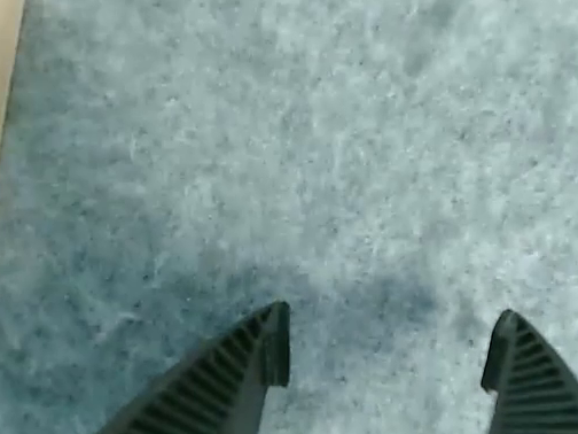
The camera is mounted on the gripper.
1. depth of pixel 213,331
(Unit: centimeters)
It's about 14.3 centimeters away.
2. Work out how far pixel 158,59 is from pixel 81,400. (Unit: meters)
Somewhere around 0.099 meters.
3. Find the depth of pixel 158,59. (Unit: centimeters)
Roughly 16.1 centimeters.
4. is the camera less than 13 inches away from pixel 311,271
Yes.
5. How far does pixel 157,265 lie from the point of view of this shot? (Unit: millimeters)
147 millimeters from the camera.
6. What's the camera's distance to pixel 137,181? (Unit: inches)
I'd say 6.0 inches.
